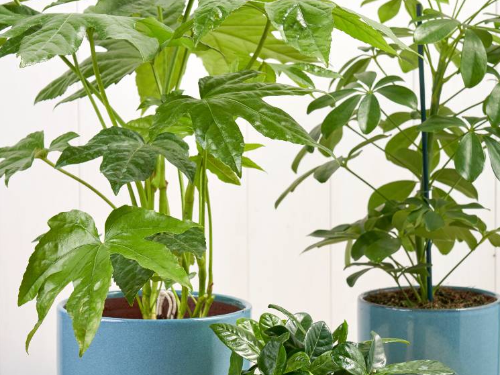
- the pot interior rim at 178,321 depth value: 1.470 m
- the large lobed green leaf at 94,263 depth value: 1.305 m
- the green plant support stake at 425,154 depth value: 1.749 m
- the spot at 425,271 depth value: 1.751 m
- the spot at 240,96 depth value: 1.365 m
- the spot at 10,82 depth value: 2.346 m
